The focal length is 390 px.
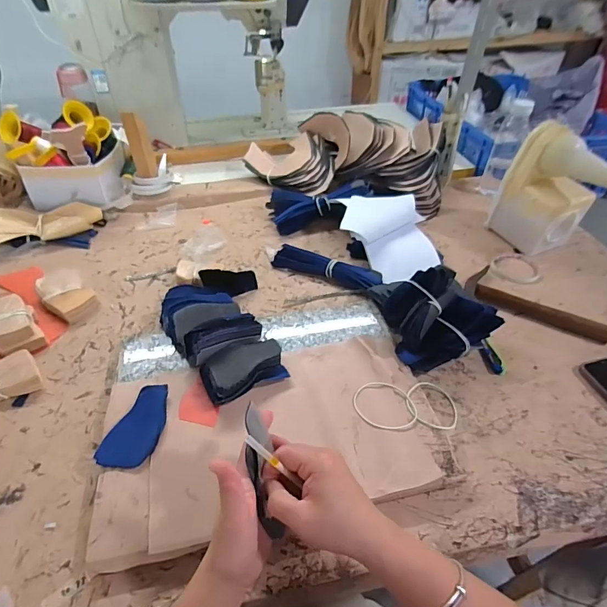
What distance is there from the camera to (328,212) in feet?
2.661

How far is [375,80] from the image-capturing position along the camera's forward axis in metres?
2.047

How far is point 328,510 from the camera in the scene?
317mm

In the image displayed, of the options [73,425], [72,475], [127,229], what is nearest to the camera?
[72,475]

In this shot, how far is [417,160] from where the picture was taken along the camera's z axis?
33.69 inches

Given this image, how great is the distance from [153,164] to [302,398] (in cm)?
63.4

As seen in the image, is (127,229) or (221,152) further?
(221,152)

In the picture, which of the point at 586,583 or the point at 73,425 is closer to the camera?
the point at 73,425

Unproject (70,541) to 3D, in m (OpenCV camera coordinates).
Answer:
(-0.242, 0.247, 0.397)

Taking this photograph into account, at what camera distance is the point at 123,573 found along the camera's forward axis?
0.376 metres

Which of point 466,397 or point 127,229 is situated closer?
point 466,397

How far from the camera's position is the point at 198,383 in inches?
20.24

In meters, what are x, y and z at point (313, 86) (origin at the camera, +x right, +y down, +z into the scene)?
(0.059, -1.263, 2.293)

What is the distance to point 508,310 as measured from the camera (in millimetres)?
650

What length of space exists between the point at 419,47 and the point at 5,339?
2228 mm

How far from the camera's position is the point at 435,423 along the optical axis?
482 mm

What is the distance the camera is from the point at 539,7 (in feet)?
6.831

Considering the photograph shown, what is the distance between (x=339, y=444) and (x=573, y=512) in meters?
0.261

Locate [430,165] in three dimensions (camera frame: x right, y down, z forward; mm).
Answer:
(274, -298, 856)

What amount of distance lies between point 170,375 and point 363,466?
10.90 inches

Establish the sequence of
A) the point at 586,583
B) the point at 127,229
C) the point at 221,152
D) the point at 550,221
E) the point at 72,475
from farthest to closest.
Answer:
the point at 221,152, the point at 127,229, the point at 550,221, the point at 586,583, the point at 72,475

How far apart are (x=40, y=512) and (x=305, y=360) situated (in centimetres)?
34.9

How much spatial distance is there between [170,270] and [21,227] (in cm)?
32.7
